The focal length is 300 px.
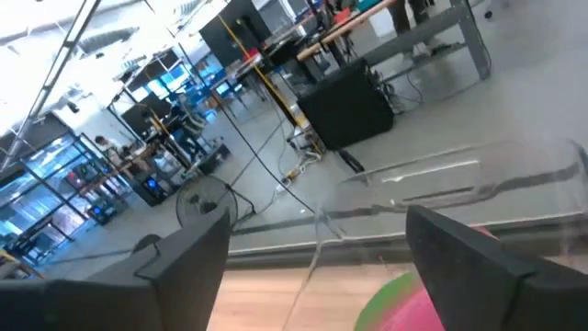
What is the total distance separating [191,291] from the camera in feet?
0.243

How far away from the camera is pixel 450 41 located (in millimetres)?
2431

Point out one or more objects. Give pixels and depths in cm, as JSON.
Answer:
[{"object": "rolls", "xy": [414, 308], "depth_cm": 19.6}]

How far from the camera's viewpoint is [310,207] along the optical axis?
2149mm

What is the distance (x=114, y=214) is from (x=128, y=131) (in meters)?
1.506

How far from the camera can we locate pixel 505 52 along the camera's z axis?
7.479 ft

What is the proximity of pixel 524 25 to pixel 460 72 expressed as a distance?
0.682 meters

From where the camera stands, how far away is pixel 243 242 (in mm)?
2315

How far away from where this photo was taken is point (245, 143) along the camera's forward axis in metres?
4.842

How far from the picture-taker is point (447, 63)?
2719 mm

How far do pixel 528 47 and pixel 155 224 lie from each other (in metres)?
4.486

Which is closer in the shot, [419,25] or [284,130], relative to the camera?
[419,25]

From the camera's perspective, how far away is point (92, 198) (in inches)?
197.53

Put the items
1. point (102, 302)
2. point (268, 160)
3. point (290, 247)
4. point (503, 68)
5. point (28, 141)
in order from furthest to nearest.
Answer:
point (28, 141) > point (268, 160) > point (503, 68) > point (290, 247) > point (102, 302)

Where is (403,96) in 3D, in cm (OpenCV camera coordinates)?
(99.6, -63.6, 264.9)

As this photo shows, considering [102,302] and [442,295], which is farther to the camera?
[442,295]

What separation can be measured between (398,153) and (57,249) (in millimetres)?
5700

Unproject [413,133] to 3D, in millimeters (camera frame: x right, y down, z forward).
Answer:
(868, -240, 2119)
